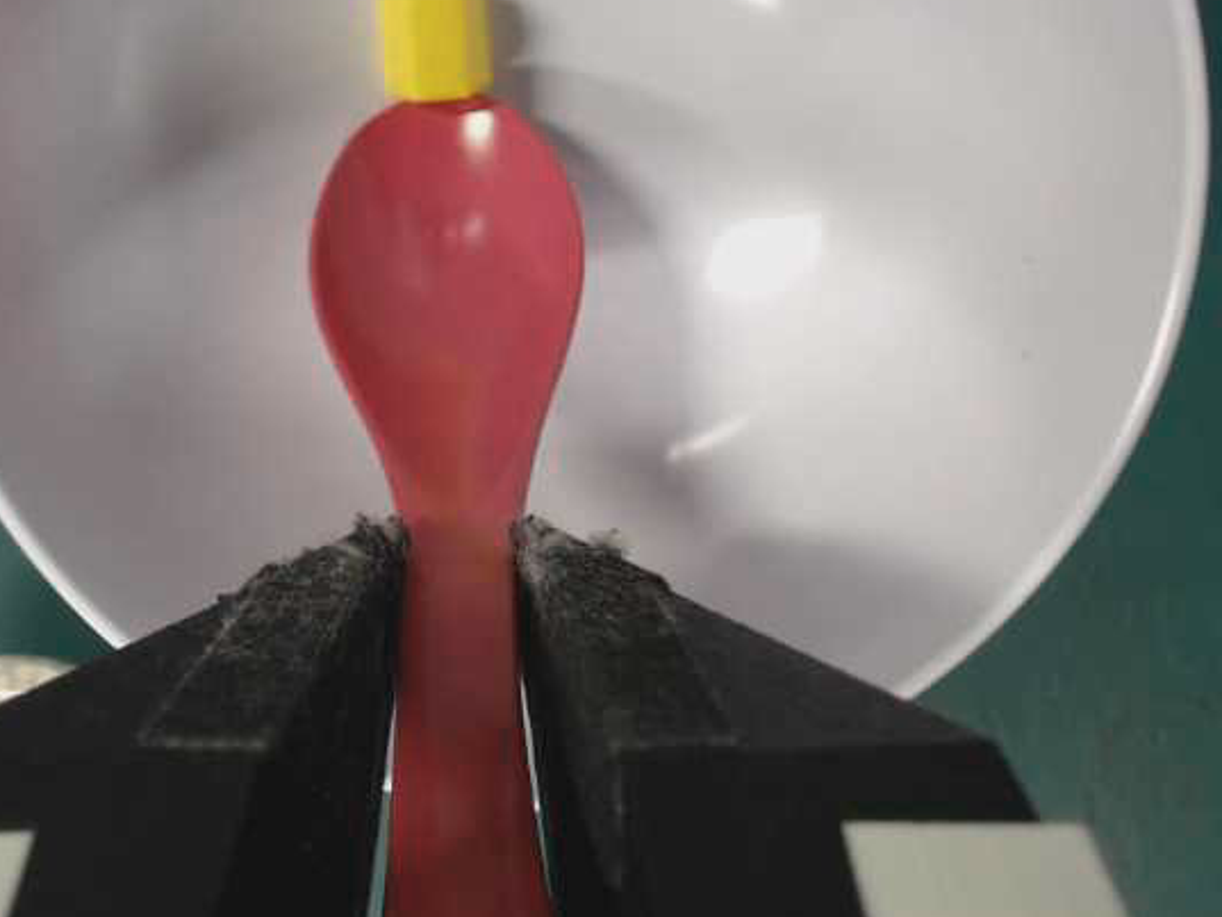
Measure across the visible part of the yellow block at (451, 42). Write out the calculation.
Physical span ≈ 1.5 cm
Endpoints: (382, 48), (489, 40)
Apparent span = sqrt((489 - 382)^2 + (48 - 40)^2) = 107 px
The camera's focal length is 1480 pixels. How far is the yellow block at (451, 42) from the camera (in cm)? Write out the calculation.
Depth = focal length * physical span / apparent span = 1480 * 1.5 / 107 = 20.7 cm
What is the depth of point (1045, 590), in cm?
25.3
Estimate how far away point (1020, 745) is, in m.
0.257
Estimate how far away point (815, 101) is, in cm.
22.4
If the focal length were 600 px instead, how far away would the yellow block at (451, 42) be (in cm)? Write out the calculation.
Depth = focal length * physical span / apparent span = 600 * 1.5 / 107 = 8.4 cm
